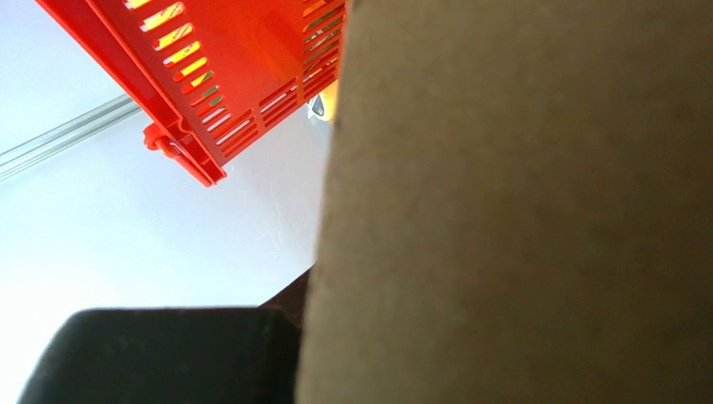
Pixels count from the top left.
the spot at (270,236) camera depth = 730mm
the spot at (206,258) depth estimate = 706mm
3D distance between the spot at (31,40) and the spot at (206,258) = 430mm
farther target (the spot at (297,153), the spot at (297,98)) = the spot at (297,153)
